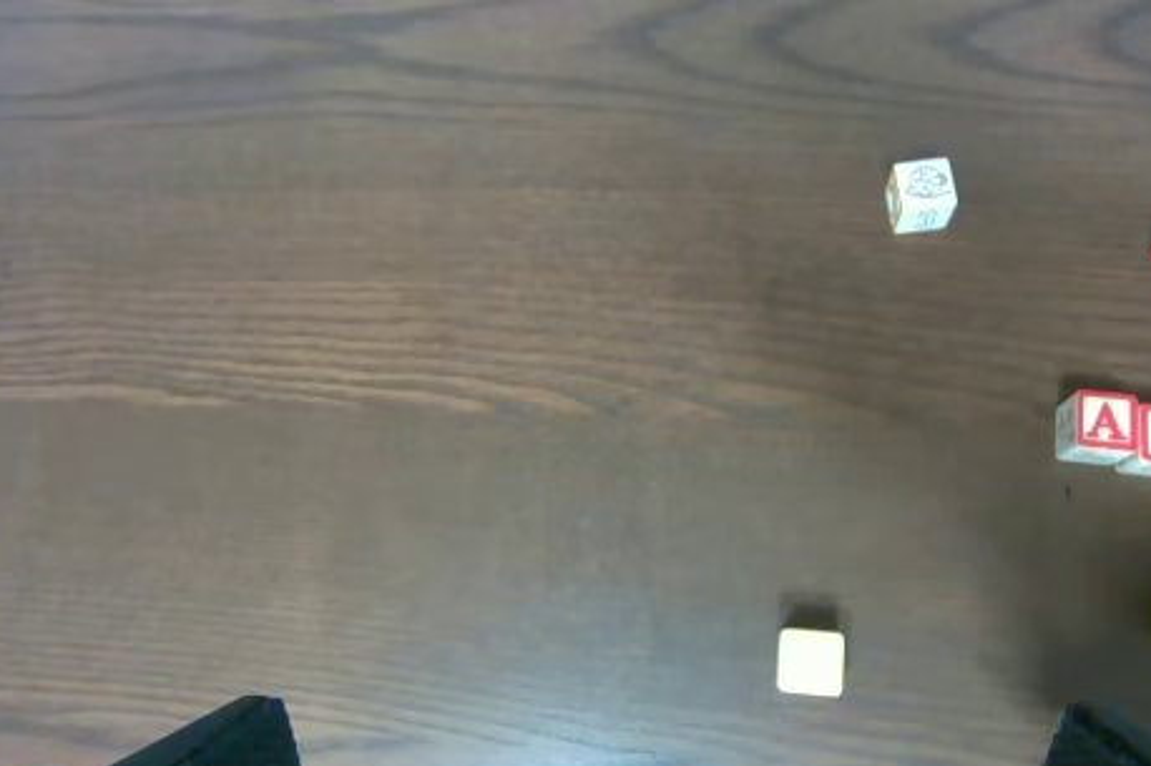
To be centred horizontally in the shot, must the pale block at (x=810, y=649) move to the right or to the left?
left
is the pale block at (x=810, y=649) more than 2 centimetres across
Yes
